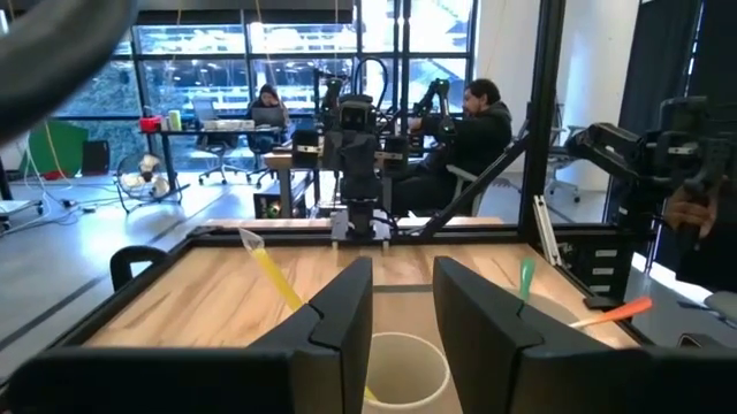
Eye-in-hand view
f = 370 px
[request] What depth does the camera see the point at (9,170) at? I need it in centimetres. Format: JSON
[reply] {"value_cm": 396.3}
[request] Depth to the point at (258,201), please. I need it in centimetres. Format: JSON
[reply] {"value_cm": 268.3}
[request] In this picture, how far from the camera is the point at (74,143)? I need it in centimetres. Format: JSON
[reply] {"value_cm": 413.2}
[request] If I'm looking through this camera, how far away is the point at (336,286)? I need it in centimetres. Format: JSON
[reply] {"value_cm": 8.3}
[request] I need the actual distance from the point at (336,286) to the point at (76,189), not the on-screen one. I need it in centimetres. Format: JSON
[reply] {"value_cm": 522.5}
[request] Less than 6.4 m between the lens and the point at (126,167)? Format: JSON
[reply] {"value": true}
